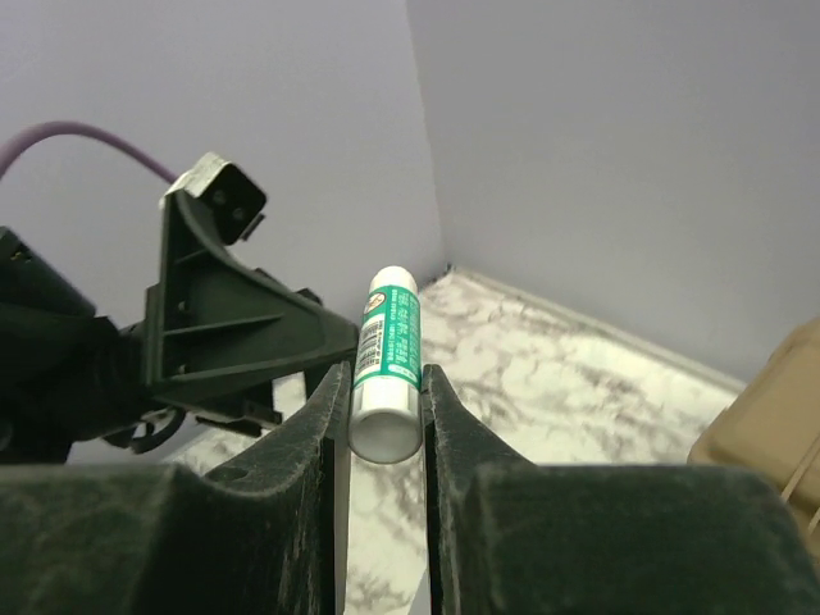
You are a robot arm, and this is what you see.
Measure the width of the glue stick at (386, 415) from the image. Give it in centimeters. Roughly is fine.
Just about 2 centimeters.

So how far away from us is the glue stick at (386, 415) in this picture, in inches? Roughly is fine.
5 inches from the camera.

